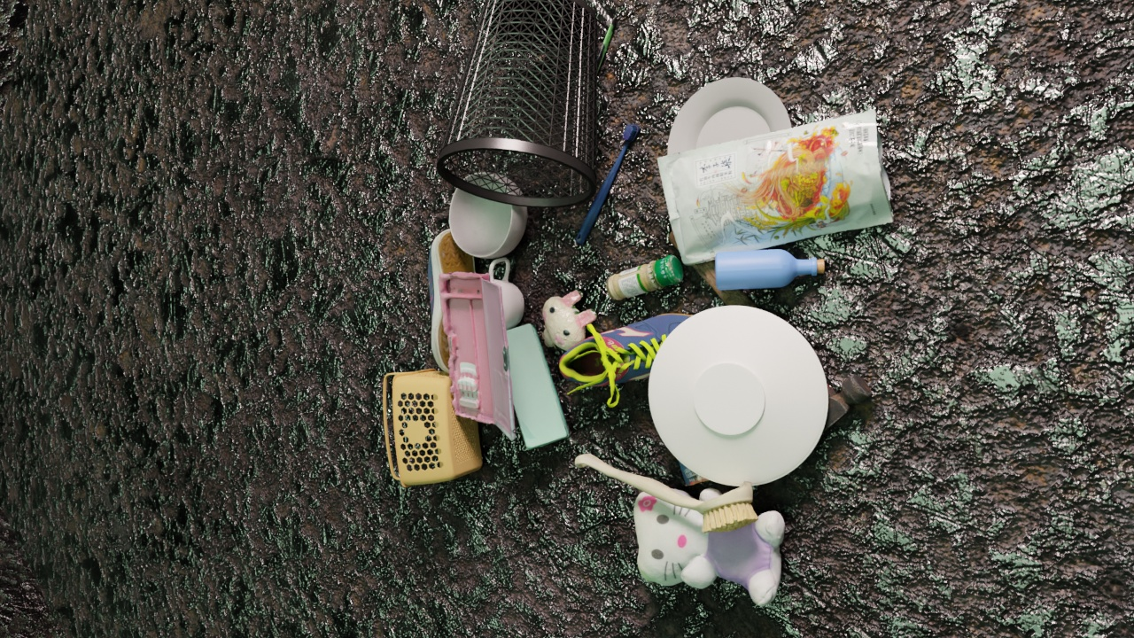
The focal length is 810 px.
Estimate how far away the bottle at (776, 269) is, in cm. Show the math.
Opposite edges: (715, 271), (825, 266)
True size parallel to the image plane: about 13.7 cm
Apparent size = sqrt((825 - 715)^2 + (271 - 266)^2) = 110 px
Distance from the camera = focal length * true size / apparent size = 810 * 13.7 / 110 = 100.9 cm
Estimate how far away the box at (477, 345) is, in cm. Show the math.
Opposite edges: (468, 273), (485, 423)
True size parallel to the image plane: about 22.5 cm
Apparent size = sqrt((485 - 468)^2 + (423 - 273)^2) = 151 px
Distance from the camera = focal length * true size / apparent size = 810 * 22.5 / 151 = 120.7 cm
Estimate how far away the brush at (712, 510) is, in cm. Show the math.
Opposite edges: (575, 464), (753, 497)
True size parallel to the image plane: about 23.7 cm
Apparent size = sqrt((753 - 575)^2 + (497 - 464)^2) = 181 px
Distance from the camera = focal length * true size / apparent size = 810 * 23.7 / 181 = 106.1 cm
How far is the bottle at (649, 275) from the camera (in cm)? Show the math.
Opposite edges: (607, 291), (682, 266)
True size parallel to the image plane: about 11.0 cm
Apparent size = sqrt((682 - 607)^2 + (291 - 266)^2) = 79 px
Distance from the camera = focal length * true size / apparent size = 810 * 11.0 / 79 = 112.8 cm
